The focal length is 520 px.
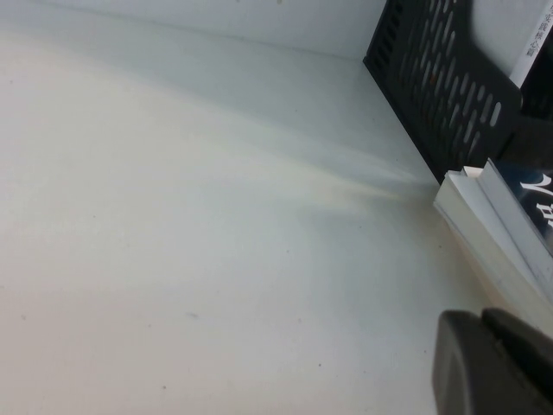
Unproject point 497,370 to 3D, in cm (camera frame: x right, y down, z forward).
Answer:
(3.6, 2.5, 8.4)

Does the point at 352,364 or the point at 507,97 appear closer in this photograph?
the point at 352,364

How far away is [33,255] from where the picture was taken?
28.7 cm

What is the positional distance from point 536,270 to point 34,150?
318mm

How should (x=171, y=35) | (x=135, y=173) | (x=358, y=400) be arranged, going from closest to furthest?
1. (x=358, y=400)
2. (x=135, y=173)
3. (x=171, y=35)

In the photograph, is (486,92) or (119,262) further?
(486,92)

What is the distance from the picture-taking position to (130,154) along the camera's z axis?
0.375 m

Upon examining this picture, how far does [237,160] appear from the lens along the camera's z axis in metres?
0.404

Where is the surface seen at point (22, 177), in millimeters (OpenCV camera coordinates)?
(-157, -23, 330)

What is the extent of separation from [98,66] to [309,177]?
0.691ft

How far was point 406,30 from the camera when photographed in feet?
1.726

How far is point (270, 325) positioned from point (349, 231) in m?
0.112

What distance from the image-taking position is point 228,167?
0.394 metres

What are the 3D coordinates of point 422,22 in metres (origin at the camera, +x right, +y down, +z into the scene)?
(0.141, -0.181, 0.498)

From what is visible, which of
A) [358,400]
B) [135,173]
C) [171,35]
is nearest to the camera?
[358,400]

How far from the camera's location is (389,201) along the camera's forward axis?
416mm

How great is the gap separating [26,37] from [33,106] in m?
0.112

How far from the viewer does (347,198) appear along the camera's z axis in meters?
0.405

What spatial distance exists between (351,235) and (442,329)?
26.3cm

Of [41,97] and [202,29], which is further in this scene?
[202,29]

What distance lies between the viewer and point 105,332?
26.2cm

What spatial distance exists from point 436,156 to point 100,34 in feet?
1.094

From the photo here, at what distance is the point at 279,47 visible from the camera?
1.925 ft
